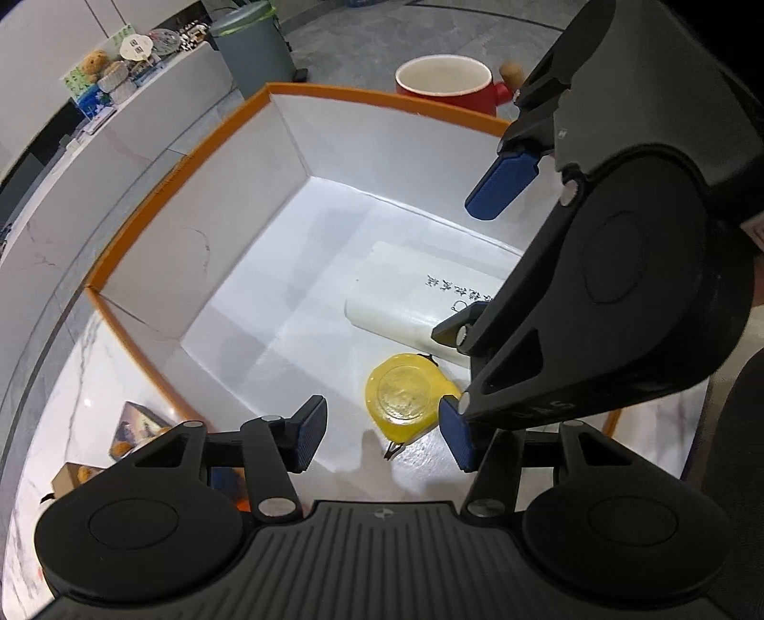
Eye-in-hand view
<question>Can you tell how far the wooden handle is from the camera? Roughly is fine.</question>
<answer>232 mm.</answer>
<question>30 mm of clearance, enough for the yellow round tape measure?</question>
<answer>No.</answer>
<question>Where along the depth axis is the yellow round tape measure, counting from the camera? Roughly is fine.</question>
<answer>204 mm.</answer>
